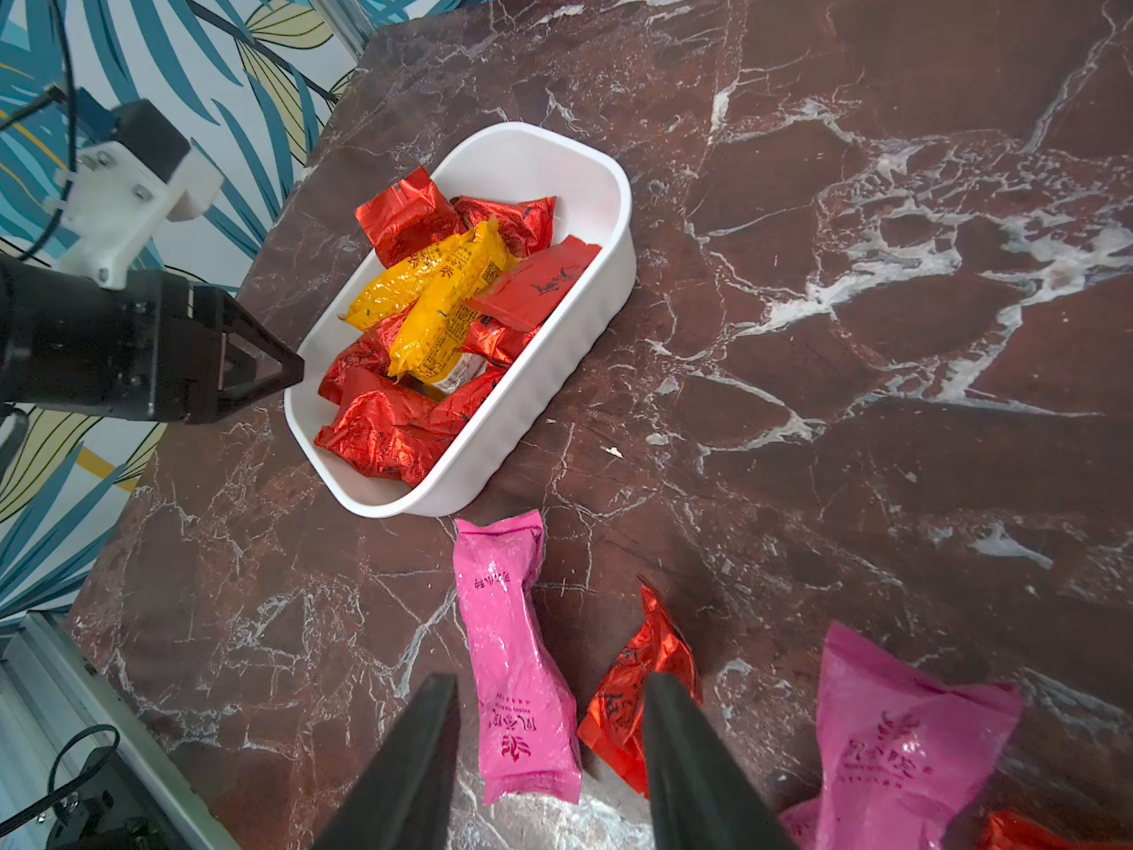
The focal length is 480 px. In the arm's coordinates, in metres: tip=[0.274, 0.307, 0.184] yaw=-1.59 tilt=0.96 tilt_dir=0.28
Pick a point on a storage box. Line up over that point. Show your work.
Storage box: pixel (563, 355)
Where the gripper would land: (683, 679)
Error right in the image ~ -0.048 m
Error up in the image ~ 0.166 m
Image right, in the arm's axes = (cos(yaw), sin(yaw)) = (cos(-1.59), sin(-1.59)) = (-0.019, -1.000)
Image up, in the arm's axes = (-sin(yaw), cos(yaw)) = (1.000, -0.019)
Move = error right * image right + error up * image up = -0.048 * (-0.019, -1.000) + 0.166 * (1.000, -0.019) = (0.167, 0.045) m
Target = tip + move = (0.274, 0.307) + (0.167, 0.045) = (0.441, 0.352) m
Length of the move = sqrt(0.167**2 + 0.045**2) = 0.173 m
Already lined up (within 0.02 m)? 0.173 >= 0.02, so no
